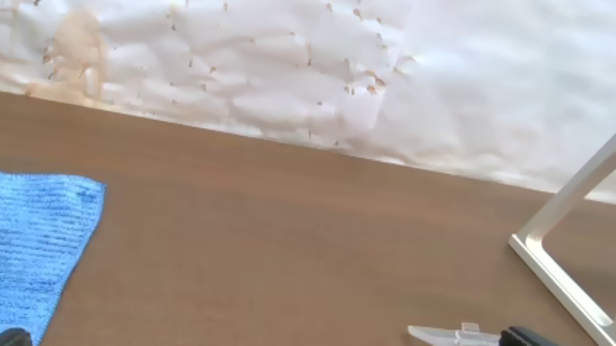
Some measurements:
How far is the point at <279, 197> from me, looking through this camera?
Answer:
Around 50.9 centimeters.
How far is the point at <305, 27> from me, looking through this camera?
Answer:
Around 58.3 centimeters.
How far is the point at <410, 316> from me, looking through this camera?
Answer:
Around 40.5 centimeters.
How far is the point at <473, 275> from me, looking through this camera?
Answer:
Around 49.5 centimeters.
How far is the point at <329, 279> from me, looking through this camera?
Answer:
Around 41.2 centimeters.
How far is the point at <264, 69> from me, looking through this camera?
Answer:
Around 59.4 centimeters.
